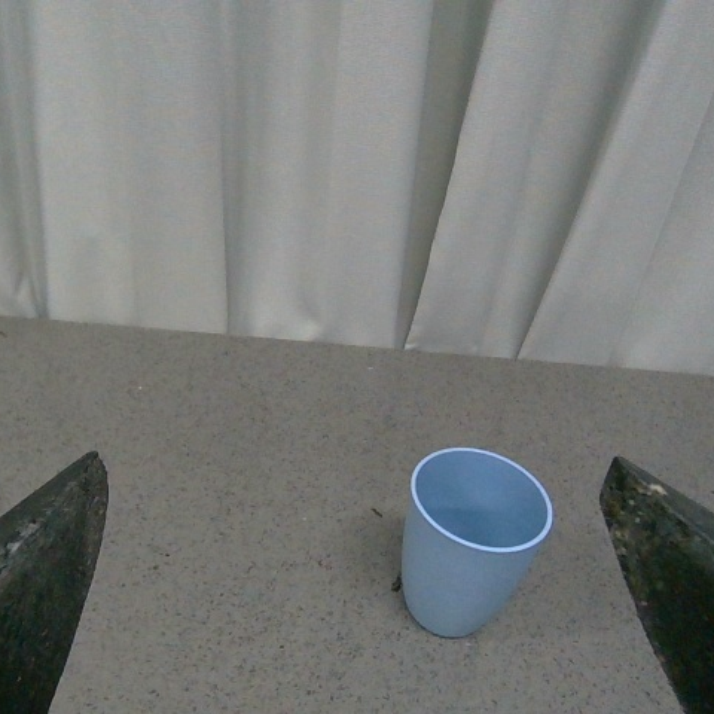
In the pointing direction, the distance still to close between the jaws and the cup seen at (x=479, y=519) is 207 mm.
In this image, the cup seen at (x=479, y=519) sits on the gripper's right.
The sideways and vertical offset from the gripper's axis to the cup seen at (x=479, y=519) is 112 mm to the right and 212 mm down.
